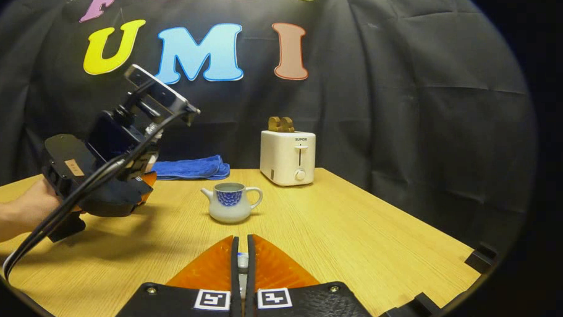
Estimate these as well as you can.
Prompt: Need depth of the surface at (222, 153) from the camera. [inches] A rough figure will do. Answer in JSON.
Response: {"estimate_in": 28}

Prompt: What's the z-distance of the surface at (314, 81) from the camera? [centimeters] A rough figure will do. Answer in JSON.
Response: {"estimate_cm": 78}

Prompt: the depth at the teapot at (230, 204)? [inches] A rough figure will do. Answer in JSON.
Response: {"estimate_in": 13}

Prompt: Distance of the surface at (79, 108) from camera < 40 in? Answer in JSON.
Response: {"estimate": true}

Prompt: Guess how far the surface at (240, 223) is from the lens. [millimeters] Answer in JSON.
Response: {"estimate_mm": 337}

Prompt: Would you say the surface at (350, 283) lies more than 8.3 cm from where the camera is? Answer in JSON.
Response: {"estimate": true}

